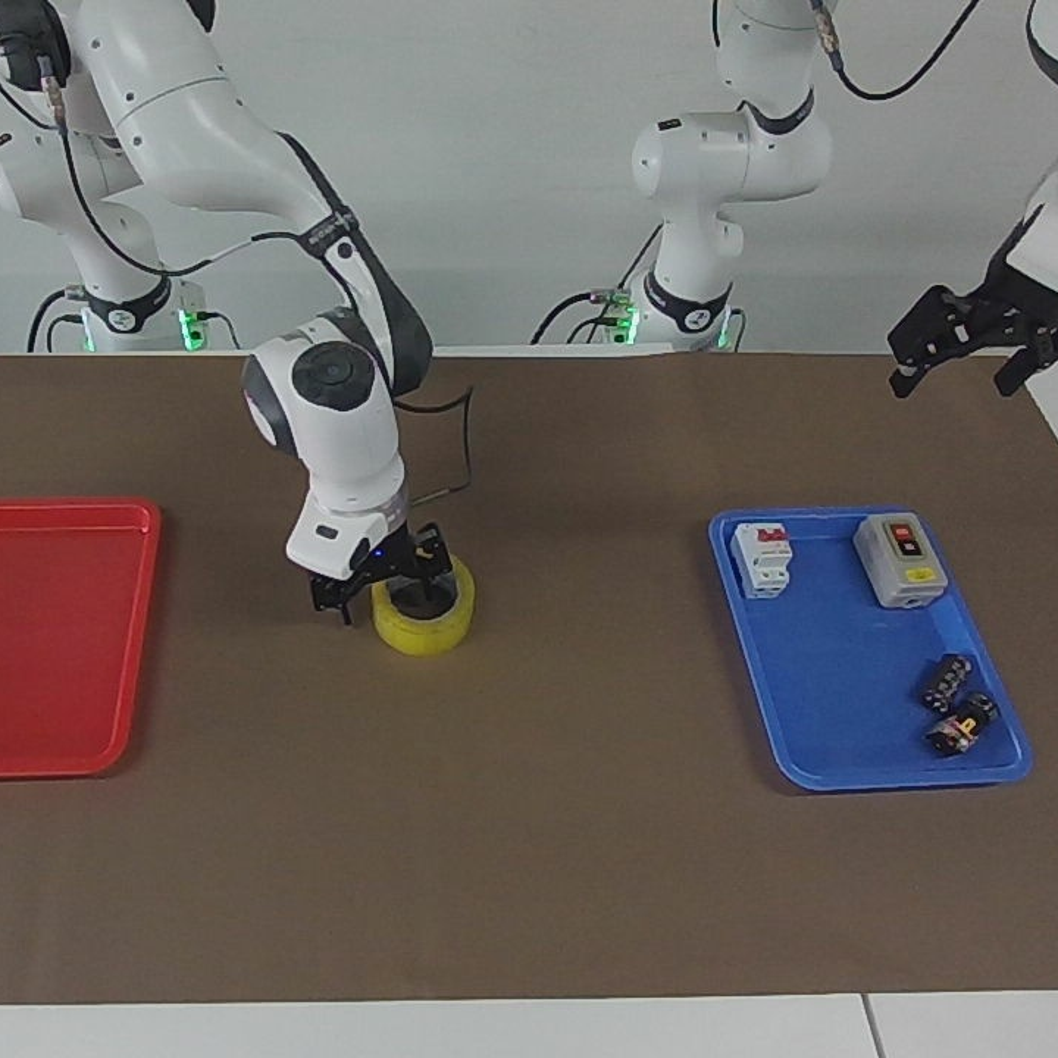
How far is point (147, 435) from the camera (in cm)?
115.2
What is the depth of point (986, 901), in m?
0.840
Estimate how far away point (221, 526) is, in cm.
107.2
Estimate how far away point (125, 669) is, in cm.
94.5
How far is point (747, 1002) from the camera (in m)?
0.785
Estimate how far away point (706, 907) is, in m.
0.831
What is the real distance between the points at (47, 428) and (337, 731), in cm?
56.7
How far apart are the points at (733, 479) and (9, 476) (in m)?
0.895
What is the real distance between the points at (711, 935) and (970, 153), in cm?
164.0
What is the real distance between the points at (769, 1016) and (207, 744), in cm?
57.0
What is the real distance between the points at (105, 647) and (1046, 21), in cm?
94.6
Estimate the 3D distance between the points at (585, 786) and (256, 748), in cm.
33.2
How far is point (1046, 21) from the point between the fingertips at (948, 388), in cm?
27.3
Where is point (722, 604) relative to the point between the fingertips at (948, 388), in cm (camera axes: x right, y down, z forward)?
-9.5, 20.0, 26.8
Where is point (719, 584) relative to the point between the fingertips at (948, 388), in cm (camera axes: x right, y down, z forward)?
-9.2, 17.9, 28.6
